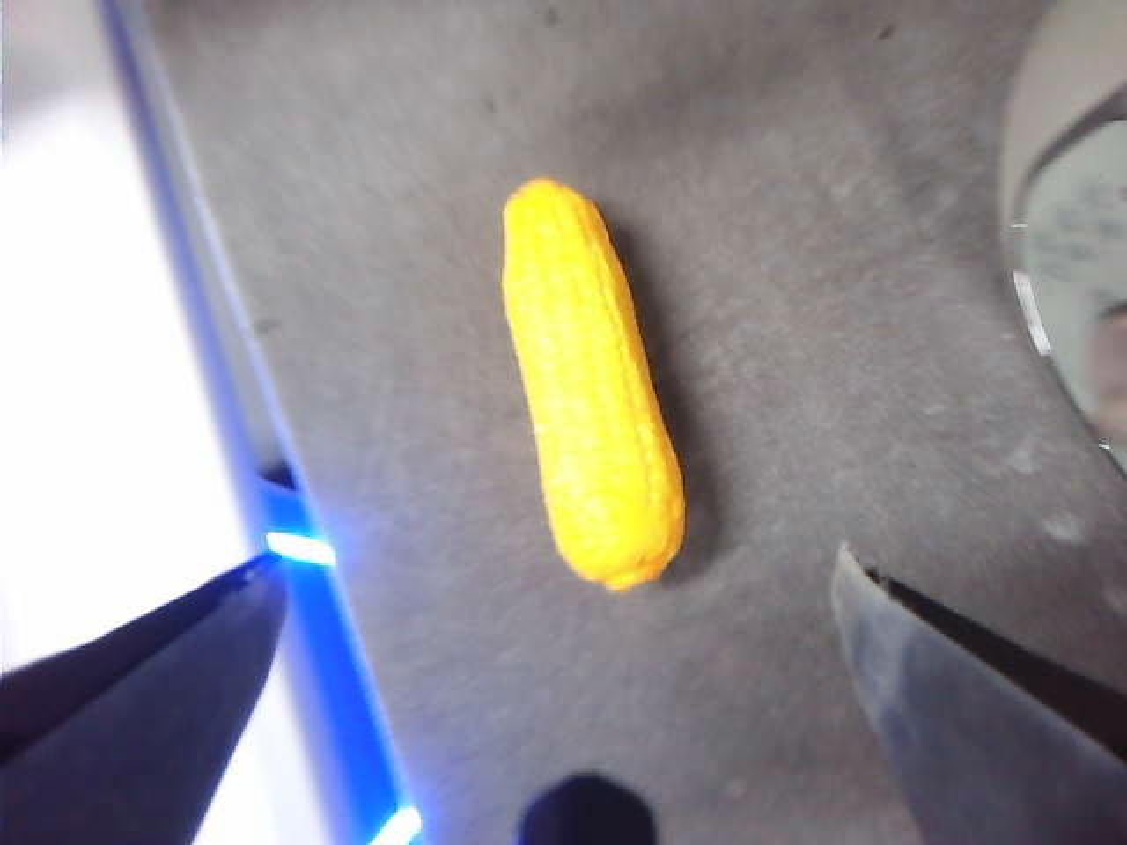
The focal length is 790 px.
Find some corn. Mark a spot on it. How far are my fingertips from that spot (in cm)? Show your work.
Where the fingertips would meet: pixel (576, 573), depth ≈ 13.4 cm
Corn: pixel (590, 389), depth ≈ 23.0 cm
Ahead = object depth - fingertip depth = 23.0 - 13.4 = 9.6 cm
Right of the fingertips ≈ 0.4 cm
Down from the fingertips ≈ -3.5 cm
Distance = sqrt(ahead^2 + right^2 + down^2) = sqrt(9.6^2 + 0.4^2 + (-3.5)^2) = 10.2 cm
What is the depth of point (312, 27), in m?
0.30
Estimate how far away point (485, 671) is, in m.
0.26
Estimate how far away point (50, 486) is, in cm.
29.6
